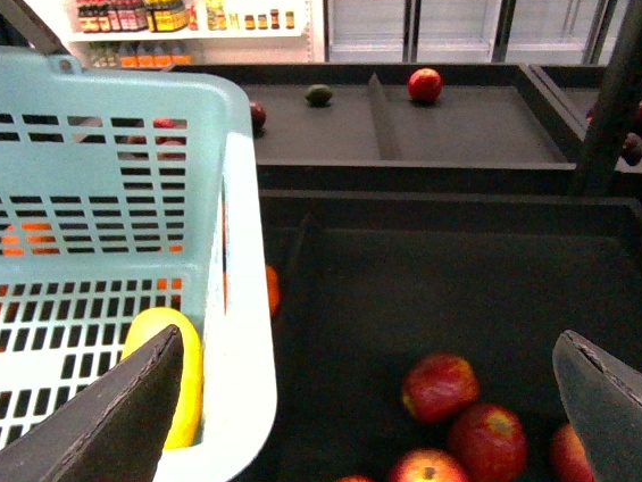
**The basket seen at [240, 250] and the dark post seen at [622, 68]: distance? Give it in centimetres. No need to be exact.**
72 centimetres

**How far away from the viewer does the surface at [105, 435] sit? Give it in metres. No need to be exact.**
0.07 metres

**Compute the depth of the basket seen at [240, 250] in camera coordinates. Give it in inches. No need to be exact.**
9 inches

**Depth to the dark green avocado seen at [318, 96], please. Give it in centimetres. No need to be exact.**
109 centimetres

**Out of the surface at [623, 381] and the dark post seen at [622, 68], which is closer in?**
the surface at [623, 381]

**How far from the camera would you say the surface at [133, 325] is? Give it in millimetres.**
355 millimetres

